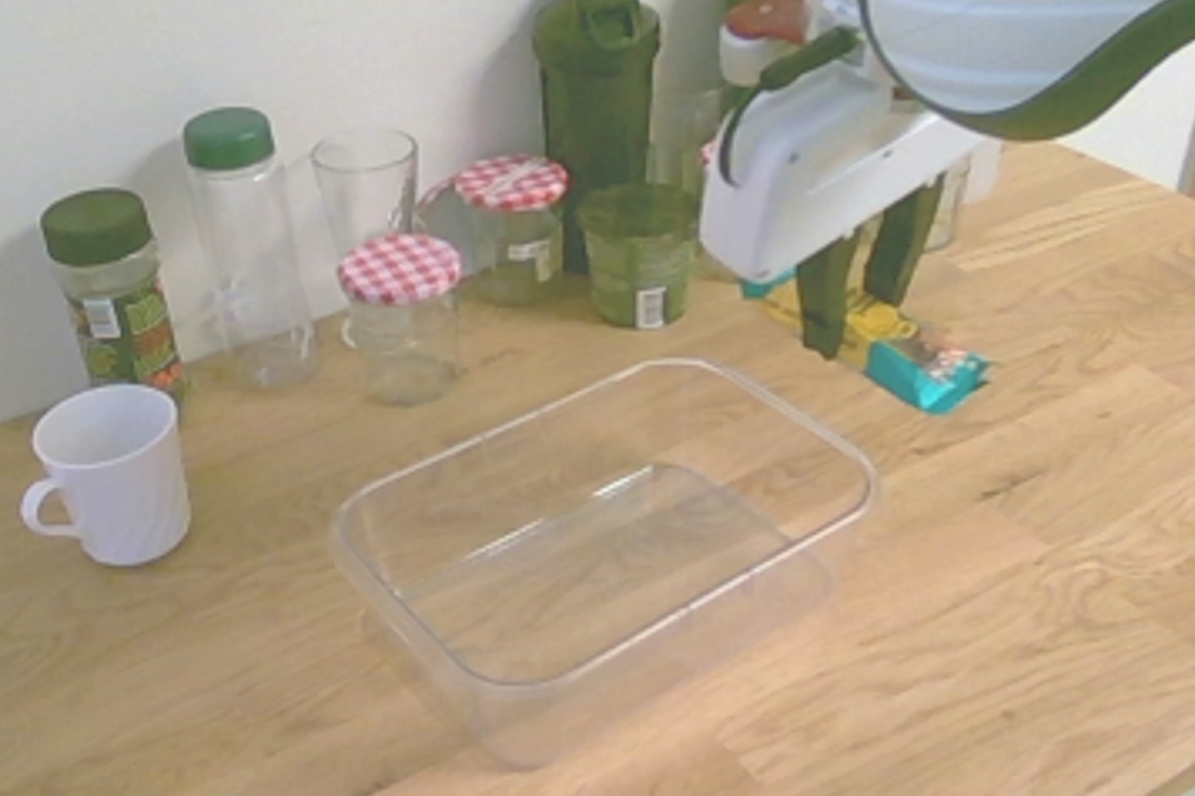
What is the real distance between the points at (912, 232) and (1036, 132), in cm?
24.3
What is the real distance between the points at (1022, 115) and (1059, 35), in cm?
3.0
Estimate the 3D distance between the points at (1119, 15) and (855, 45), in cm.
17.6
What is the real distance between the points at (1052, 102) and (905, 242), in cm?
26.5
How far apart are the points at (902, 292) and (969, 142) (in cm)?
9.1
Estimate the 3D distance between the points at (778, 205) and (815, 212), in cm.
2.9
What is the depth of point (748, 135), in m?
0.521
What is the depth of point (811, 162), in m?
0.534
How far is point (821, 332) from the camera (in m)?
0.666
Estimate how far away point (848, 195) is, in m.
0.567
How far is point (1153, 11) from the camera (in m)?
0.348
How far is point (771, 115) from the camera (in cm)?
52.2
